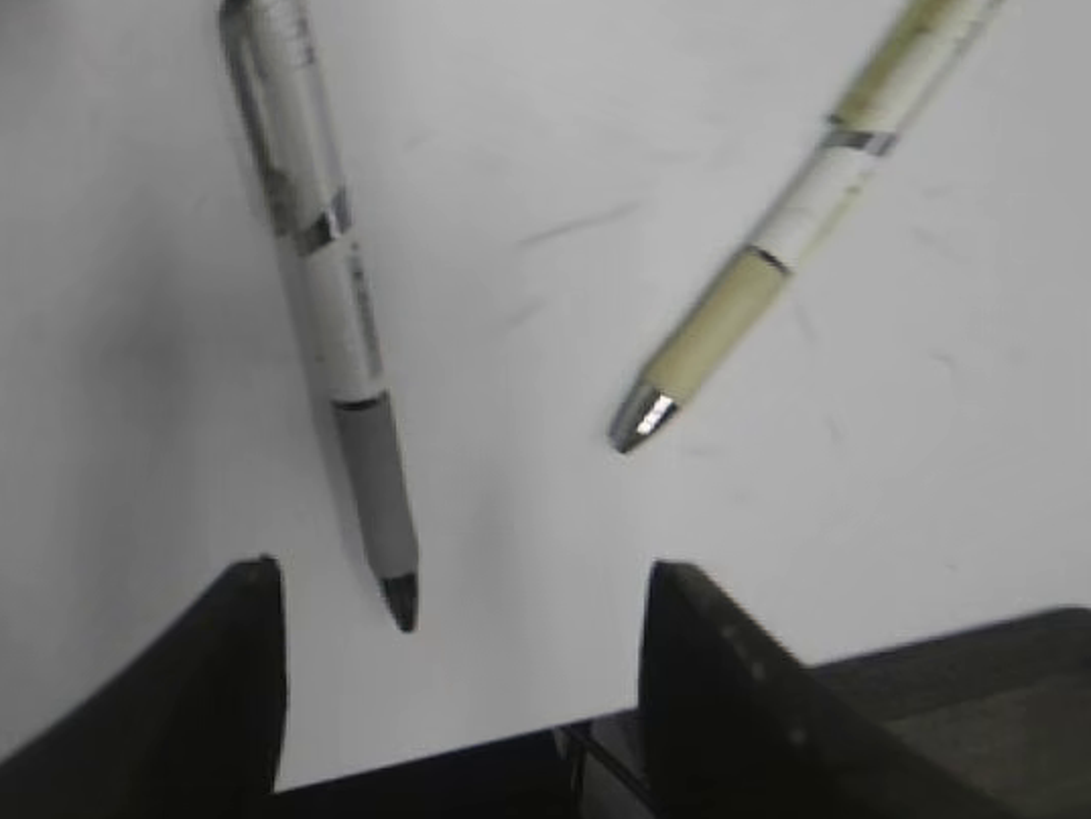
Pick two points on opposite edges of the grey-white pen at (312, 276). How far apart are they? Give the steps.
Real size ≈ 1.5 cm
Edge pixels: (285, 283), (360, 264)
Apparent size = sqrt((360 - 285)^2 + (283 - 264)^2) = 77 px
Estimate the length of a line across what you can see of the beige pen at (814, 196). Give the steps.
Real size ≈ 1.5 cm
Edge pixels: (791, 179), (841, 216)
Apparent size = sqrt((841 - 791)^2 + (216 - 179)^2) = 62 px
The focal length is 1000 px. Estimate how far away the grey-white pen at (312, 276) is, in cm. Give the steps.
Distance from the camera = focal length * real size / apparent size = 1000 * 1.5 / 77 = 19.5 cm
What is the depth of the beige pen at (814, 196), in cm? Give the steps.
Distance from the camera = focal length * real size / apparent size = 1000 * 1.5 / 62 = 24.2 cm
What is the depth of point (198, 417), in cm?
19.7
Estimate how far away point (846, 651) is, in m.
0.275
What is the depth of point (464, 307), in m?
0.212
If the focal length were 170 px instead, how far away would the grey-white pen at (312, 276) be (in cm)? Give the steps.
Distance from the camera = focal length * real size / apparent size = 170 * 1.5 / 77 = 3.3 cm
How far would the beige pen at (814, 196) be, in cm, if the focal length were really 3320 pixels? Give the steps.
Distance from the camera = focal length * real size / apparent size = 3320 * 1.5 / 62 = 80.3 cm
